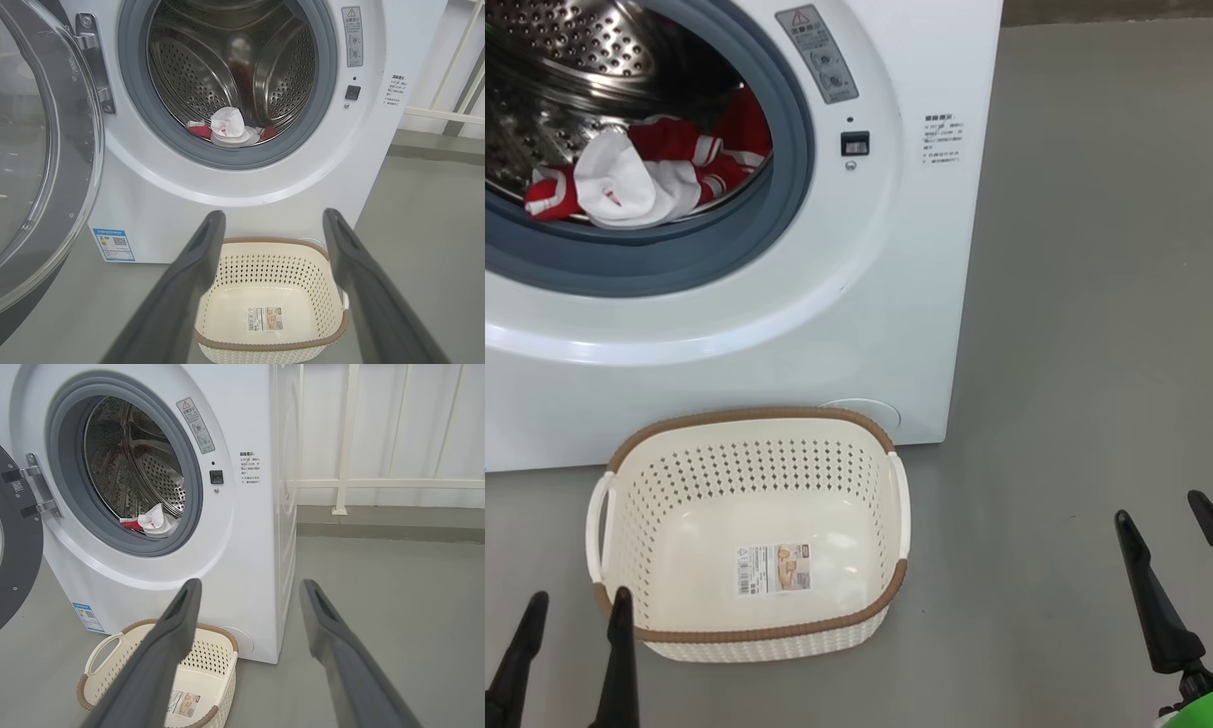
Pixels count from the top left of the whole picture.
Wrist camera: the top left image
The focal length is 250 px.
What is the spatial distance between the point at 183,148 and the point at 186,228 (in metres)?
0.189

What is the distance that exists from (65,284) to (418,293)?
3.010 feet

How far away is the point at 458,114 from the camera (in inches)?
50.84

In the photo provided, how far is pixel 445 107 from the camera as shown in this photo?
4.329ft

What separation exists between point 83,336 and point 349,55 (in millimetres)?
737

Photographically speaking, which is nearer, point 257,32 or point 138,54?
point 138,54

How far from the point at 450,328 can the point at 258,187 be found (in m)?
0.599

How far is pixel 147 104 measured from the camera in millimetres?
440

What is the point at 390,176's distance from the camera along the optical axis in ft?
3.731

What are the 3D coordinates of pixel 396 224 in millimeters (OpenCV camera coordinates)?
(571, 159, 842)

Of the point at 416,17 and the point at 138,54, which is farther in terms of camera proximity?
the point at 138,54

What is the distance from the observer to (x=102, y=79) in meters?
0.415

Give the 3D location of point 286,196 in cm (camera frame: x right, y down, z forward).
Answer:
(9.4, 3.0, 51.1)

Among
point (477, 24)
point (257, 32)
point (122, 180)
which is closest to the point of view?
point (122, 180)

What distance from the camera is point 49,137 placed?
1.063 feet

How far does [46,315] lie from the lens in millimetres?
557

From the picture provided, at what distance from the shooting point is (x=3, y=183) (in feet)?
0.946
